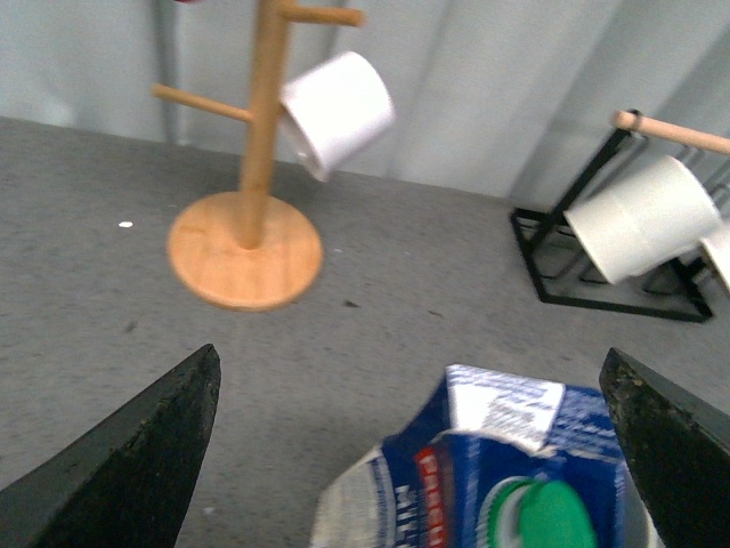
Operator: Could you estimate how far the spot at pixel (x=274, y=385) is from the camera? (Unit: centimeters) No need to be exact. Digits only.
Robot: 33
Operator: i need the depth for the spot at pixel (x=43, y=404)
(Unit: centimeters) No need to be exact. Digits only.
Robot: 28
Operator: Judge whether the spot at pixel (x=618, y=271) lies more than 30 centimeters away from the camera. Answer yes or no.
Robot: Yes.
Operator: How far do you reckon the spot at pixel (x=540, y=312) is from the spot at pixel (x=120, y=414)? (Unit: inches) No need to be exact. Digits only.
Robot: 18
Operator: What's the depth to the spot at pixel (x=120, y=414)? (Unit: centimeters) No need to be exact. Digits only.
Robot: 7
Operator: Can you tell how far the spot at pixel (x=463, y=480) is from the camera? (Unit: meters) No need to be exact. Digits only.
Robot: 0.12
